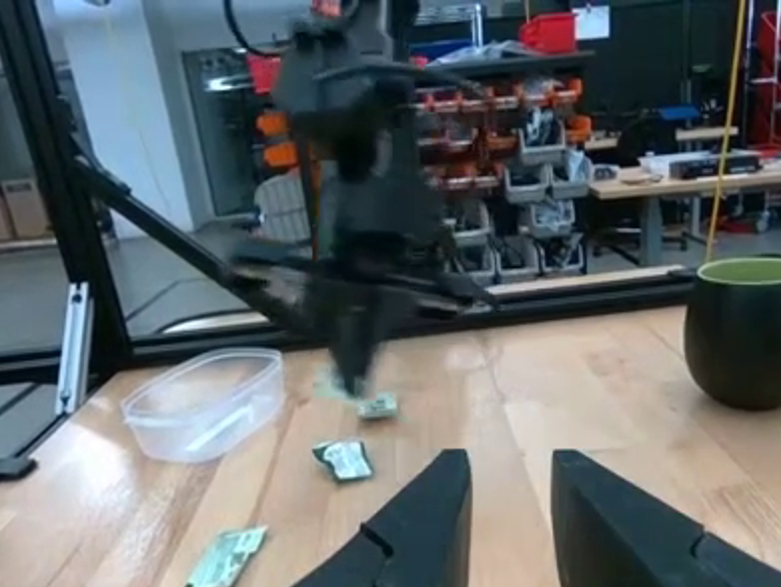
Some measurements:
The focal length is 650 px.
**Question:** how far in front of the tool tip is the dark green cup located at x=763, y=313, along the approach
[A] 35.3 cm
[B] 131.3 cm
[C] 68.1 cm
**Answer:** [A] 35.3 cm

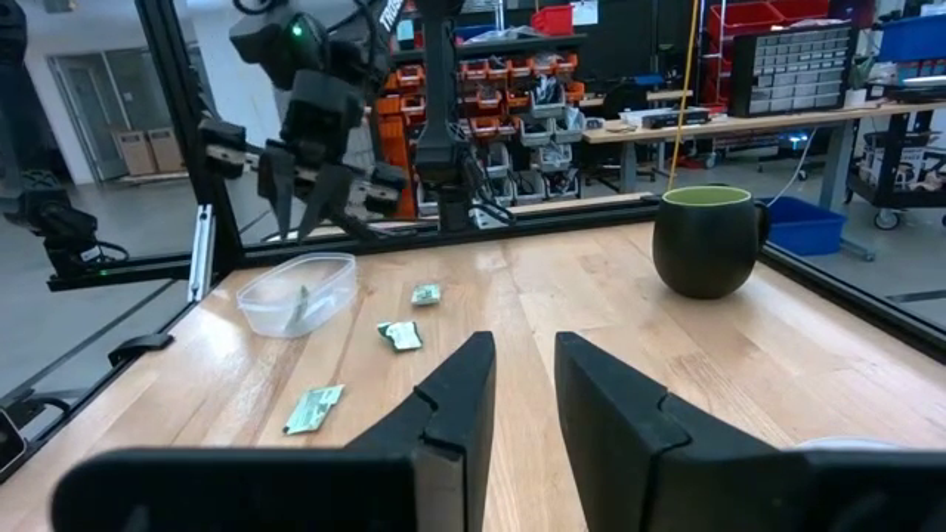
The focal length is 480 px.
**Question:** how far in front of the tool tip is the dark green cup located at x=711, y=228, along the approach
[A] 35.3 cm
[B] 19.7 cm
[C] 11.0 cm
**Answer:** [A] 35.3 cm

